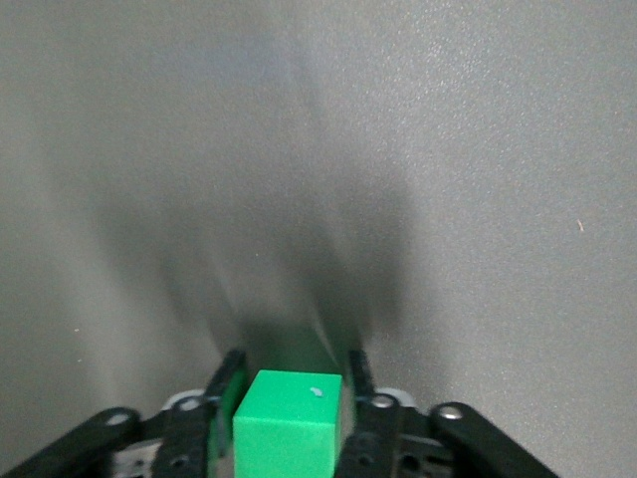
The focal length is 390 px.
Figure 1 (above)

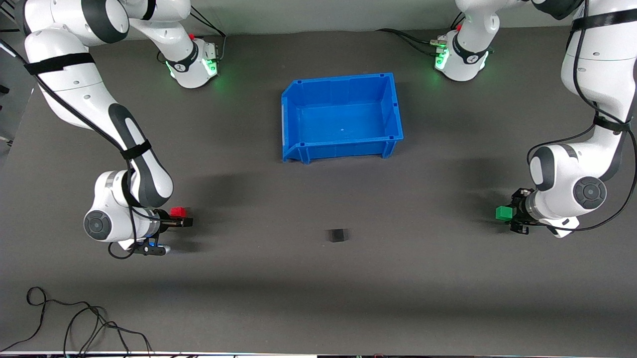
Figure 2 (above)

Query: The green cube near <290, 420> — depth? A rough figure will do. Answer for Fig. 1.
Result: 5 inches
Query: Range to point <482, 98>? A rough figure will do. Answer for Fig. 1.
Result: 5 inches
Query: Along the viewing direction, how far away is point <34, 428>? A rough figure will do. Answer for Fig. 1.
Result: 7 inches
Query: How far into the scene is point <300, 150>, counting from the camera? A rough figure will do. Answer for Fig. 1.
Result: 6 inches
